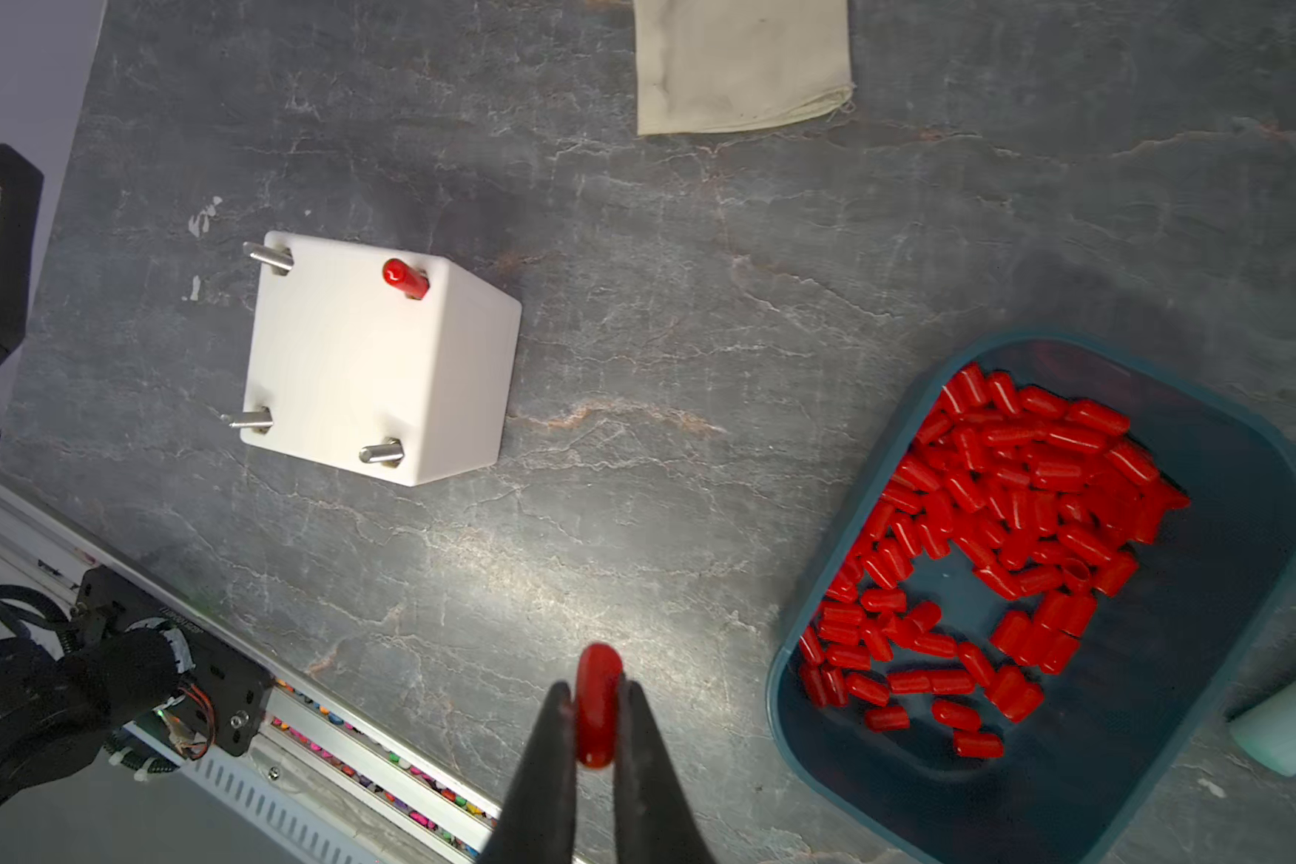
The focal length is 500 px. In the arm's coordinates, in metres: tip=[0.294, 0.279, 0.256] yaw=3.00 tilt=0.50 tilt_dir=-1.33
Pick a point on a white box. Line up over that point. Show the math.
White box: at (376, 365)
Going straight down, the gripper lands at: (591, 716)
Gap right in the picture ≈ -0.139 m
Gap up in the picture ≈ 0.081 m
Picture right, in the arm's axes = (cos(yaw), sin(yaw)) = (cos(3.00), sin(3.00)) = (-0.990, 0.141)
Picture up, in the arm's axes = (-sin(yaw), cos(yaw)) = (-0.141, -0.990)
Move = gap right × picture right + gap up × picture up = -0.139 × (-0.990, 0.141) + 0.081 × (-0.141, -0.990) = (0.126, -0.100) m
Target = tip + move = (0.294, 0.279) + (0.126, -0.100) = (0.420, 0.179) m
Length of the move = √(0.126² + (-0.100)²) = 0.161 m
Lined up to begin with (within 0.02 m)? 0.161 ≥ 0.02, so no
